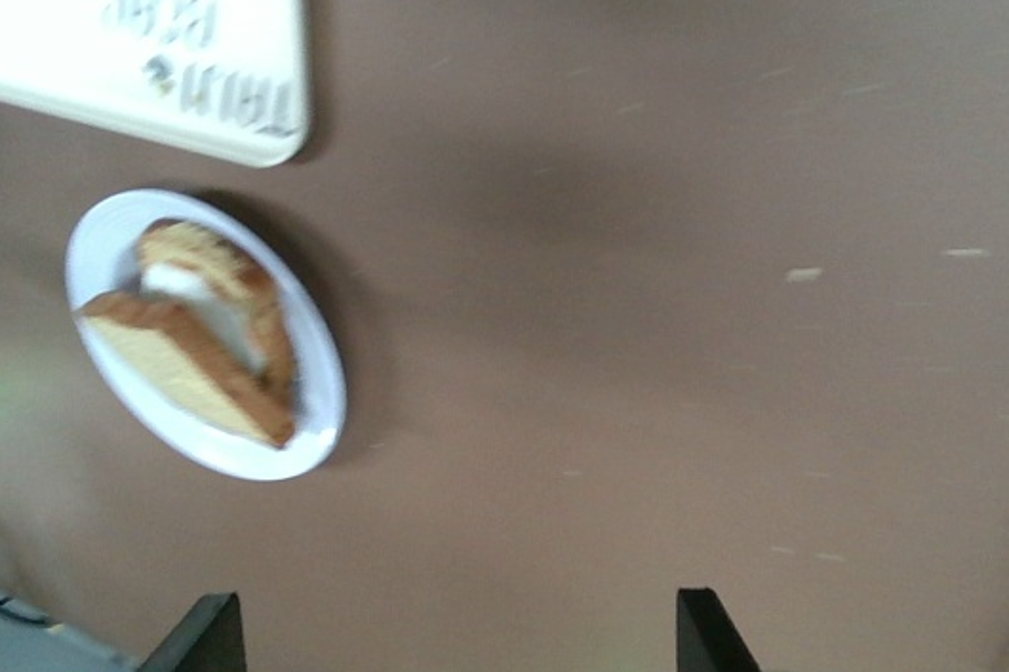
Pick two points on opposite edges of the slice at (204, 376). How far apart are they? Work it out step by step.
Actual size ≈ 13.6 cm
Endpoints: (112, 292), (280, 447)
Size in pixels = √((280 - 112)² + (447 - 292)²) = 229 px
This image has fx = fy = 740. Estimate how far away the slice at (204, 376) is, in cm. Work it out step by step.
Distance = focal length · actual size / size in pixels = 740 · 13.6 / 229 = 43.9 cm
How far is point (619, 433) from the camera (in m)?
0.434
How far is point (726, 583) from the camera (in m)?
0.460
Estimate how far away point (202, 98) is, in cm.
42.7
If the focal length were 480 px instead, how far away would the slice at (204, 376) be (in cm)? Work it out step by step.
Distance = focal length · actual size / size in pixels = 480 · 13.6 / 229 = 28.5 cm
